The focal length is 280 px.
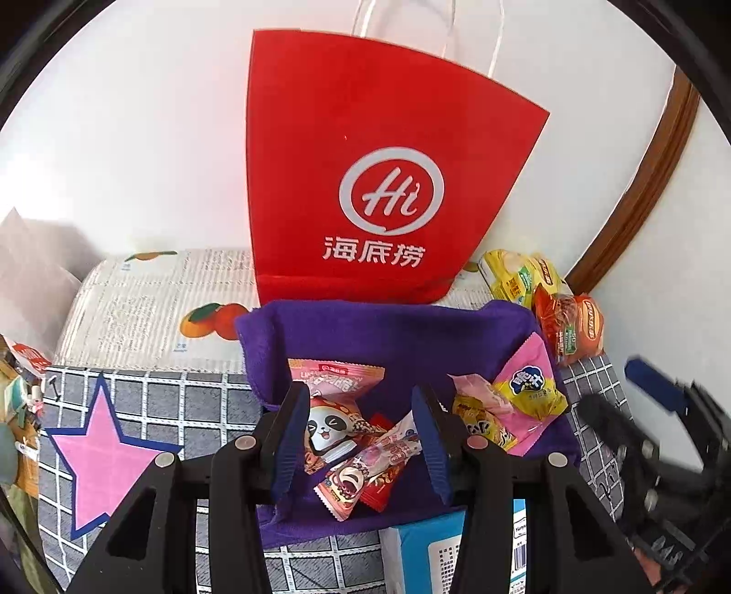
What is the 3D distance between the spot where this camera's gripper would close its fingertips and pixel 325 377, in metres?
0.09

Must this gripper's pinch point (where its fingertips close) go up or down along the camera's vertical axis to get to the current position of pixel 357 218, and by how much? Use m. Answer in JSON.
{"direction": "up", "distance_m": 0.117}

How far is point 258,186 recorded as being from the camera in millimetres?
184

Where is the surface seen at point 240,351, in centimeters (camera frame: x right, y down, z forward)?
(-12.2, 3.4, 26.6)

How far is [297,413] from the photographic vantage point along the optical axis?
9.8cm

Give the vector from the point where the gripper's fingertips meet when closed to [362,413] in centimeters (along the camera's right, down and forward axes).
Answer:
(0.2, 5.4, 12.1)

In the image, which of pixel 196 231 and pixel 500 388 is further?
pixel 196 231

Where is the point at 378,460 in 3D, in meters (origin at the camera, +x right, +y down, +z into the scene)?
(0.013, 0.104, 0.185)

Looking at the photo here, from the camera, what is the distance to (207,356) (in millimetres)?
254

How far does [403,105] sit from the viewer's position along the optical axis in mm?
144

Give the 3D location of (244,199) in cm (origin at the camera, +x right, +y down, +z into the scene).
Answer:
(-14.2, -14.4, 30.1)

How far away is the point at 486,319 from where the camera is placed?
32.4 centimetres

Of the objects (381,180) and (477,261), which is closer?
(381,180)

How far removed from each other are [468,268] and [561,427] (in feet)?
0.93

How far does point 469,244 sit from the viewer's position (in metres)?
0.27

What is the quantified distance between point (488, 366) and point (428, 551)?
0.23m

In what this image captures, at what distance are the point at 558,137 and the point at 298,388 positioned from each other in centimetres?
46.3

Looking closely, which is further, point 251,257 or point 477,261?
point 477,261

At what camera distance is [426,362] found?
298 mm

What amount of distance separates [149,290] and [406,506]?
37.1 centimetres

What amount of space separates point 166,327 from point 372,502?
27.3 cm

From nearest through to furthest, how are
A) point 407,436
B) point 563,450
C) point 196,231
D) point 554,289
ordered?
point 407,436, point 563,450, point 196,231, point 554,289

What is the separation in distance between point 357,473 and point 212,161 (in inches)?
13.43

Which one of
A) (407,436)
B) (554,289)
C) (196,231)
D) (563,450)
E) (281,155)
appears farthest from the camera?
(554,289)

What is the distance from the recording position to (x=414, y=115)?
15.1cm

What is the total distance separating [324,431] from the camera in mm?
194

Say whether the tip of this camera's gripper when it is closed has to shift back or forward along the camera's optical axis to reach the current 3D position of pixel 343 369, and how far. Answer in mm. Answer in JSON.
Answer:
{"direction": "forward", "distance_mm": 97}
